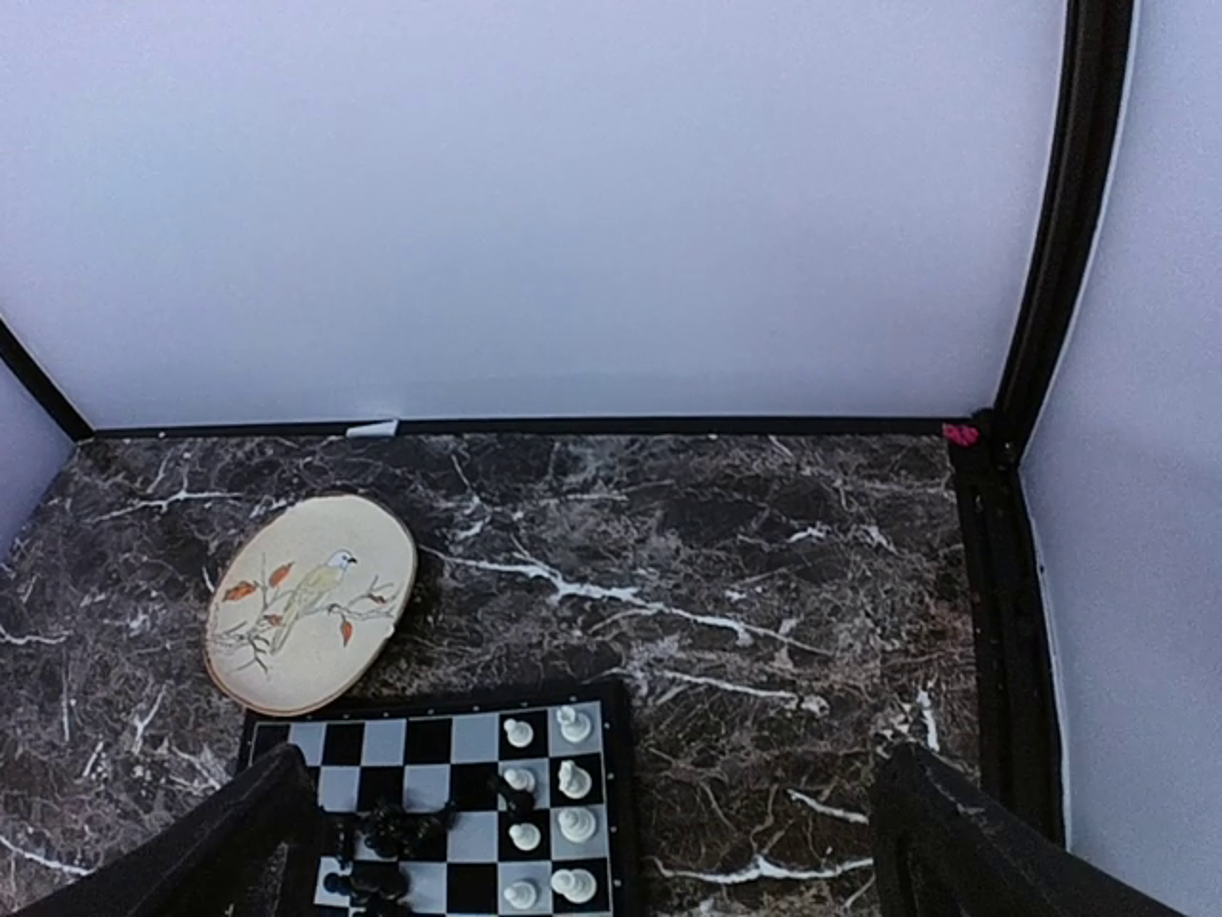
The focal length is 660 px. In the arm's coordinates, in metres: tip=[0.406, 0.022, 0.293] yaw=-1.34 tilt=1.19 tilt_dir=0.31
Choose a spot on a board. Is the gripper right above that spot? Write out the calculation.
Board: at (426, 753)
Going straight down, the gripper lands at: (702, 900)
Offset right in the image ≈ -0.164 m
Offset up in the image ≈ 0.092 m
Image right, in the arm's axes = (cos(yaw), sin(yaw)) = (cos(-1.34), sin(-1.34)) = (0.229, -0.973)
Image up, in the arm's axes = (-sin(yaw), cos(yaw)) = (0.973, 0.229)
Move = offset right × image right + offset up × image up = -0.164 × (0.229, -0.973) + 0.092 × (0.973, 0.229) = (0.052, 0.181) m
New position = tip + move = (0.406, 0.022) + (0.052, 0.181) = (0.458, 0.203) m
Distance to move = √(0.052² + 0.181²) = 0.188 m
Lined up (within 0.02 m)? 0.188 ≥ 0.02, so no
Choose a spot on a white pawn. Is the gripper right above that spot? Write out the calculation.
White pawn: at (575, 782)
Going straight down, the gripper lands at: (702, 900)
Offset right in the image ≈ -0.065 m
Offset up in the image ≈ 0.069 m
Image right, in the arm's axes = (cos(yaw), sin(yaw)) = (cos(-1.34), sin(-1.34)) = (0.229, -0.973)
Image up, in the arm's axes = (-sin(yaw), cos(yaw)) = (0.973, 0.229)
Move = offset right × image right + offset up × image up = -0.065 × (0.229, -0.973) + 0.069 × (0.973, 0.229) = (0.052, 0.079) m
New position = tip + move = (0.406, 0.022) + (0.052, 0.079) = (0.458, 0.101) m
Distance to move = √(0.052² + 0.079²) = 0.095 m
Lined up (within 0.02 m)? 0.095 ≥ 0.02, so no
